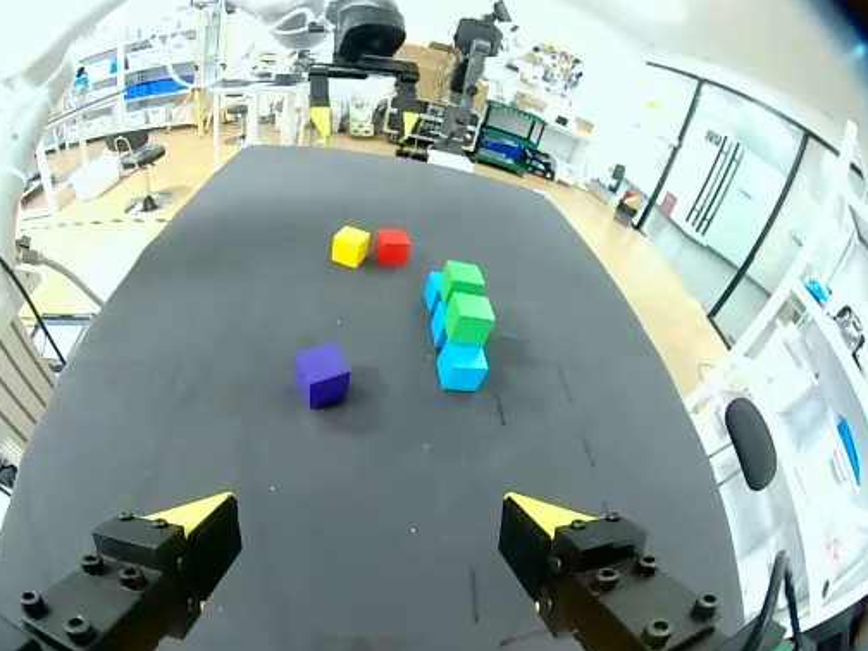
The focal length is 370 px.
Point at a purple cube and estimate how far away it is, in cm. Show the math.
Position in the image: (324, 371)
Edge pixels: (316, 349), (330, 404)
Apparent size = √((330 - 316)² + (404 - 349)²) = 57 px
True size ≈ 4.0 cm
Distance from the camera = focal length × true size / apparent size = 370 × 4.0 / 57 = 26.0 cm
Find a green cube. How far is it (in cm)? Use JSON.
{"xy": [469, 316], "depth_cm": 26.5}
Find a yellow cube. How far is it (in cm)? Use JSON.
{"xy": [350, 241], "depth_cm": 36.0}
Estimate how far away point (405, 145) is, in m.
3.115
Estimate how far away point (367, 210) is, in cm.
47.7
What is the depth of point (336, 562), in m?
0.194
